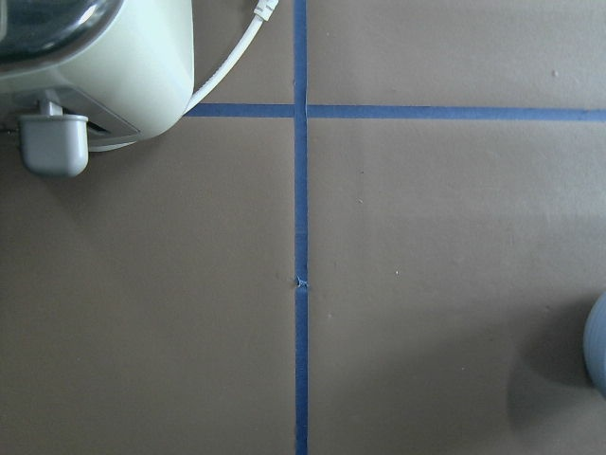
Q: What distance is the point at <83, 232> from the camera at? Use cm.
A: approximately 32.4 cm
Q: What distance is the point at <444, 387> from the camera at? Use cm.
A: approximately 36.0 cm
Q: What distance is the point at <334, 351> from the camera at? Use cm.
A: approximately 34.9 cm
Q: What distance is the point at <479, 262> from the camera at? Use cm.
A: approximately 35.7 cm
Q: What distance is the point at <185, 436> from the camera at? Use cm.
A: approximately 34.1 cm
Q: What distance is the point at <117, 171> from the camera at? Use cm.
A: approximately 32.4 cm
